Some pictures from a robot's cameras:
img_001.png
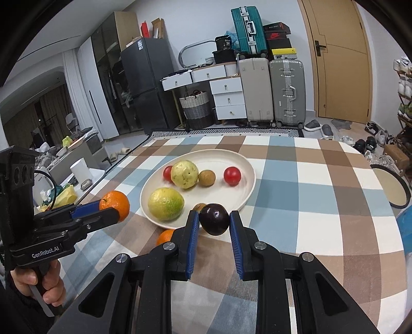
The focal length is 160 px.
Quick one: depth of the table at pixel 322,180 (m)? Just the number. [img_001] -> 0.23
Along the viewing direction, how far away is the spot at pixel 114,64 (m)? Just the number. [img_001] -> 1.85
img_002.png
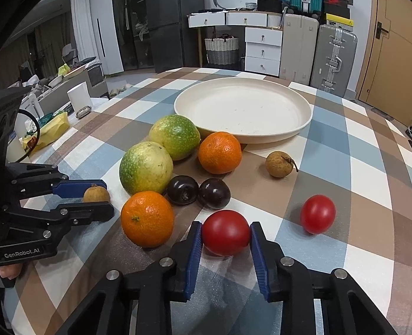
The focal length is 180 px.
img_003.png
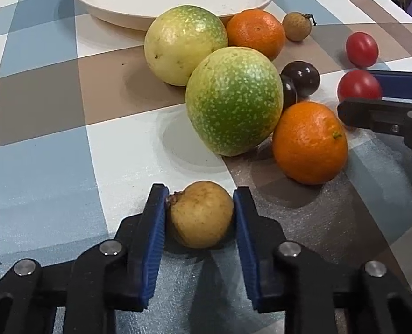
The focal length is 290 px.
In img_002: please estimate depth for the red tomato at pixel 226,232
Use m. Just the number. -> 0.11
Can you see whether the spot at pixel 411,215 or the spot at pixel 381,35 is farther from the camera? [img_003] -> spot at pixel 381,35
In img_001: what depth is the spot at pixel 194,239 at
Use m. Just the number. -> 0.09
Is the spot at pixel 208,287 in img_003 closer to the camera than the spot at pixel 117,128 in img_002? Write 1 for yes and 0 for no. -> 1
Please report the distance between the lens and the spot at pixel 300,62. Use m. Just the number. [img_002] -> 1.37
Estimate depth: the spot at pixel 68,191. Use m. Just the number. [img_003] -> 0.15
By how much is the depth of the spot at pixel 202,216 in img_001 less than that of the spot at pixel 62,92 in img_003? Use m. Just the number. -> 0.06
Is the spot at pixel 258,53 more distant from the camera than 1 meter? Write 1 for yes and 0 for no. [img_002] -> 1
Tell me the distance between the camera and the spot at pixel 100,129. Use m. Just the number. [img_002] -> 0.29
